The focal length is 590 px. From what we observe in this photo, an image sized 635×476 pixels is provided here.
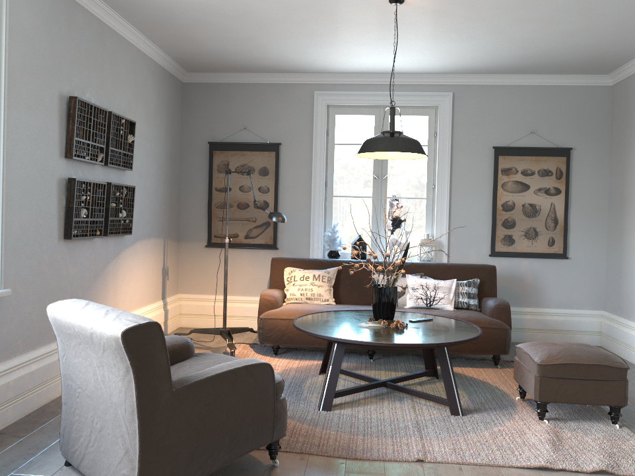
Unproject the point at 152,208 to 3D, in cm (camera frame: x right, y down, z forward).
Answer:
(-156, -28, 553)

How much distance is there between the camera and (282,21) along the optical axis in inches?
178

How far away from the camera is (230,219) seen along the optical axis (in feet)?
20.6

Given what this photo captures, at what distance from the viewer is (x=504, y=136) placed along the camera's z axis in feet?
19.8

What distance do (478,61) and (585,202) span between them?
6.07ft

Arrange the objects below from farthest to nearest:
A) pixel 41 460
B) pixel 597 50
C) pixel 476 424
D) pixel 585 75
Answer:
pixel 585 75 → pixel 597 50 → pixel 476 424 → pixel 41 460

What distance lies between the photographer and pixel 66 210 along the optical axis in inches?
154

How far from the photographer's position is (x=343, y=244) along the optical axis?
613 centimetres

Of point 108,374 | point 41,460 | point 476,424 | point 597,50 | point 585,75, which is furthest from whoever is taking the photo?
point 585,75

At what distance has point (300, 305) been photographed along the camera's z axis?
5174 millimetres

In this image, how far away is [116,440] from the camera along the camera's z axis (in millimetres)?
2393

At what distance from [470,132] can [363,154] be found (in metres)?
2.30

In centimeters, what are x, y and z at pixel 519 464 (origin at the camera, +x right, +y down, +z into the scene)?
(100, 113, 294)

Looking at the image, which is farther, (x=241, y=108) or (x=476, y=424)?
(x=241, y=108)

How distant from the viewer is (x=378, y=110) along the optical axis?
6.18 meters

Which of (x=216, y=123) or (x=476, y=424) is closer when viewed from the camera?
(x=476, y=424)

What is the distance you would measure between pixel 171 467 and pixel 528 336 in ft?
15.1

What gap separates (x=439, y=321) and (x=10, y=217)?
115 inches

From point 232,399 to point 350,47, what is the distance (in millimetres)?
3593

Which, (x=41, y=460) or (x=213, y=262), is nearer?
(x=41, y=460)

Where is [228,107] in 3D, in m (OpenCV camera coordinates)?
(-0.96, -1.41, 6.27)

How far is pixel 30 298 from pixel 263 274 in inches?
117

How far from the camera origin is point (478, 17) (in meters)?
4.32
